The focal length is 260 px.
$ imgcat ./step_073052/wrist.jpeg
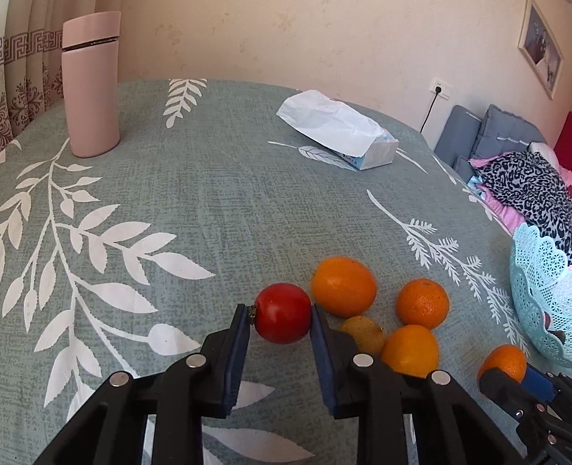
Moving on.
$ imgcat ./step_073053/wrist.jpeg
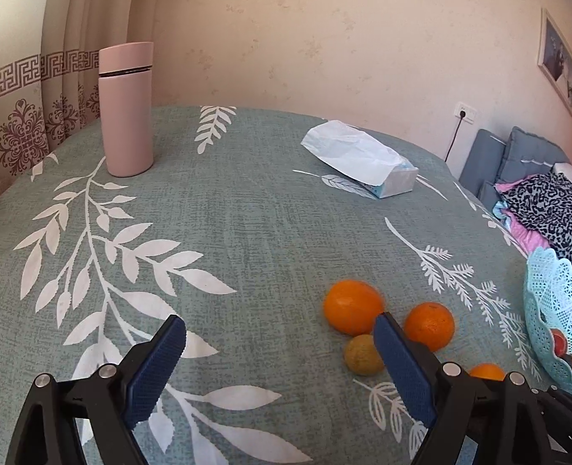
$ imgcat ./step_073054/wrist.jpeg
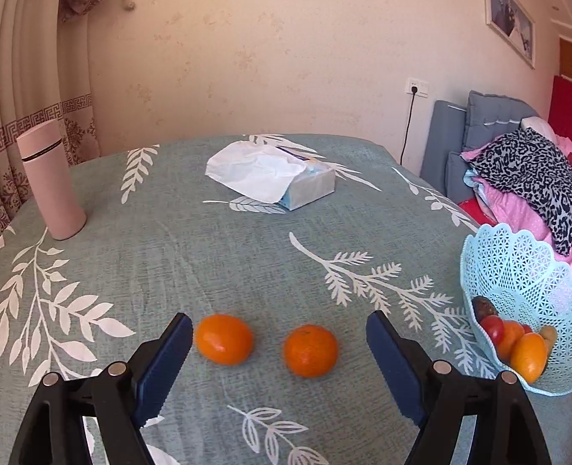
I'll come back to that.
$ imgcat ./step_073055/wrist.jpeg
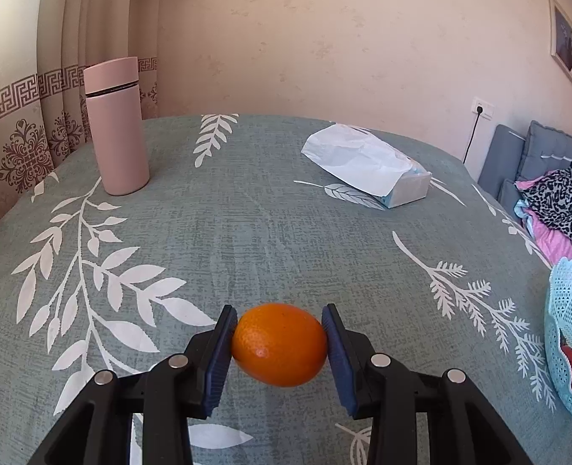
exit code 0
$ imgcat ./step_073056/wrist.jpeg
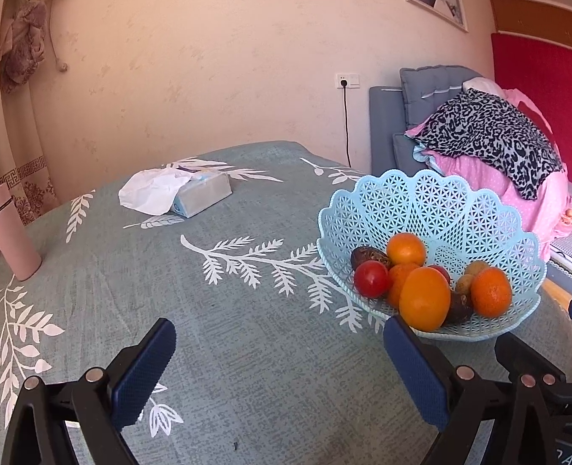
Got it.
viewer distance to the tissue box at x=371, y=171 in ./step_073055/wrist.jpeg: 10.8 inches.
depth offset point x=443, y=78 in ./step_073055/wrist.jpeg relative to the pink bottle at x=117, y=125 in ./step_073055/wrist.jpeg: 26.5 inches.
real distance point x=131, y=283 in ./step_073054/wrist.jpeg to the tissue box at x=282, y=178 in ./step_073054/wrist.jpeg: 8.1 inches.
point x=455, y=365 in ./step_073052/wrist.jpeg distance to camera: 5.8 inches.
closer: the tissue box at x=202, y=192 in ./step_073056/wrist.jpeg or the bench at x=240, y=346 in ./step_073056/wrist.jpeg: The bench.
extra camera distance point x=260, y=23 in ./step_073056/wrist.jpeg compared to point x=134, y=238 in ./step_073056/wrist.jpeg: 23.6 inches.
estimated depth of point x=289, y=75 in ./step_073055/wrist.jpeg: 34.2 inches.
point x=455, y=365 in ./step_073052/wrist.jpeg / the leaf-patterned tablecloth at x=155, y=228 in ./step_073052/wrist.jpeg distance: 9.7 inches.
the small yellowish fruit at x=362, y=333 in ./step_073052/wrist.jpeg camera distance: 5.1 inches.
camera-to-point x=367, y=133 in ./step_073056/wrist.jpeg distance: 58.4 inches.
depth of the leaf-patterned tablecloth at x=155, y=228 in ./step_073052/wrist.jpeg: 6.7 inches.
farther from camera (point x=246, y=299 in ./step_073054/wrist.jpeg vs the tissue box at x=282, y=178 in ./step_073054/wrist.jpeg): The tissue box at x=282, y=178 in ./step_073054/wrist.jpeg.
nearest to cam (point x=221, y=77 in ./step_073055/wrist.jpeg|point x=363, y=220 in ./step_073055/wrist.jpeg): Point x=363, y=220 in ./step_073055/wrist.jpeg.
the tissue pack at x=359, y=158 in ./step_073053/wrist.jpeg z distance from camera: 12.1 inches.
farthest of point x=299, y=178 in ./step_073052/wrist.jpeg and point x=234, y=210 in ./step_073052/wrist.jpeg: Point x=299, y=178 in ./step_073052/wrist.jpeg.
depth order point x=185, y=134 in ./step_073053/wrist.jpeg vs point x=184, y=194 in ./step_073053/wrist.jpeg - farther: Point x=185, y=134 in ./step_073053/wrist.jpeg.
